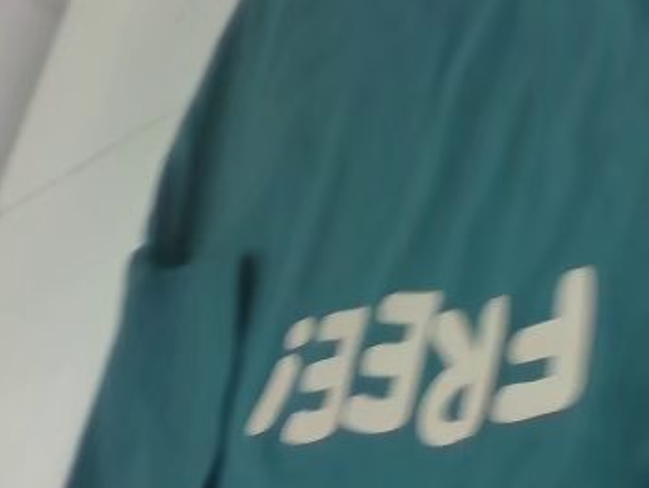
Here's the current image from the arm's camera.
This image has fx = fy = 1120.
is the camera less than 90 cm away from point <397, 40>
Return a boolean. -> True
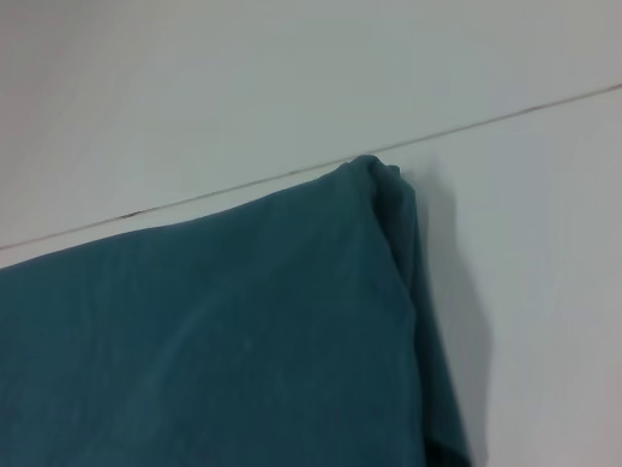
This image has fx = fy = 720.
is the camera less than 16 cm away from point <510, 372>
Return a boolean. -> False
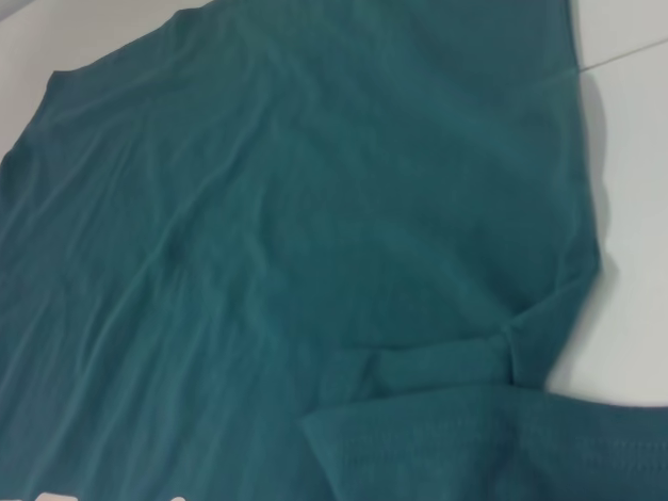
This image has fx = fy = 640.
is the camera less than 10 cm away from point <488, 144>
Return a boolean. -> False
